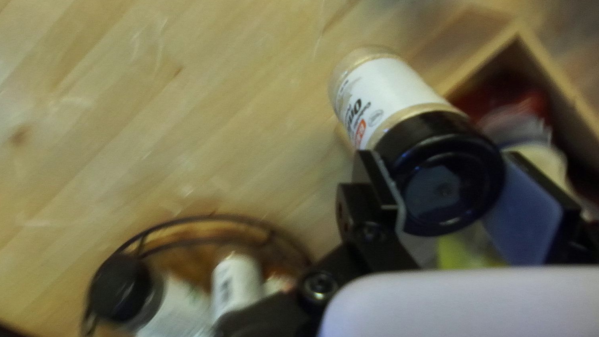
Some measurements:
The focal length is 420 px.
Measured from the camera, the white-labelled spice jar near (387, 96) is 17.8 centimeters away.
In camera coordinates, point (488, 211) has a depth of 16.0 centimeters.
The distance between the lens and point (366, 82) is 19.5 centimeters.
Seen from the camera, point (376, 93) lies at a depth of 18.4 centimeters.
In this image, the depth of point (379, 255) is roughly 10.6 centimeters.
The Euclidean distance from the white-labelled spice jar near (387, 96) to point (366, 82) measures 1.9 centimeters.
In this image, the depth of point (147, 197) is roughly 37.3 centimeters.
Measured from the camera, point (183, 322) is 33.4 centimeters away.
